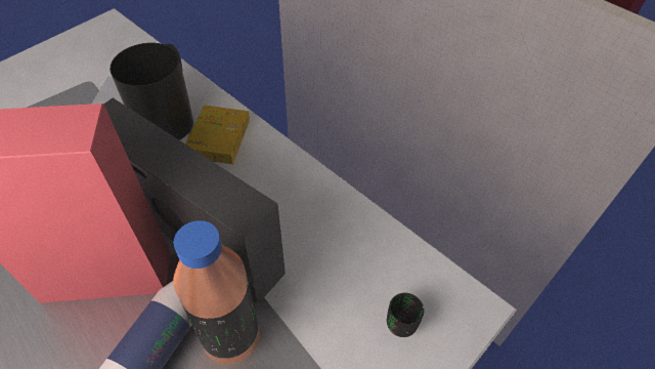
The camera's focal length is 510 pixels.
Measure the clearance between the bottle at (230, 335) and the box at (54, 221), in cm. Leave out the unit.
5.4
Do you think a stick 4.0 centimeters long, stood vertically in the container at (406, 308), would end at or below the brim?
No.
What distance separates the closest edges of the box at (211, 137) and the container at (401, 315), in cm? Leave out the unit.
24.9
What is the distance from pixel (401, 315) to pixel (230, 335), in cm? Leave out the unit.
16.6
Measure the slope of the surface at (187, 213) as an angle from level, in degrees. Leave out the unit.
90
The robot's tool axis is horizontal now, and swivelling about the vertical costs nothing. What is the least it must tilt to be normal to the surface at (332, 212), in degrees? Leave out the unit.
90
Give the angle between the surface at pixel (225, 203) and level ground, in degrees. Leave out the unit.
0
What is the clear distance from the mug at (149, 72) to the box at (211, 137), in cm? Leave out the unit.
0.9
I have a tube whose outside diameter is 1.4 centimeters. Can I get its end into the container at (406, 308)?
Yes.
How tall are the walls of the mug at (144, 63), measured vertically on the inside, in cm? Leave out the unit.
9.1
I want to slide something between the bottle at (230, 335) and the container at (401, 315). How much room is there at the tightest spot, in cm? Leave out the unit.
11.9
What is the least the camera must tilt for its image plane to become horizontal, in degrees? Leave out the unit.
38
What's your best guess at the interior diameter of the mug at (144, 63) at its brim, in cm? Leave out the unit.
7.3
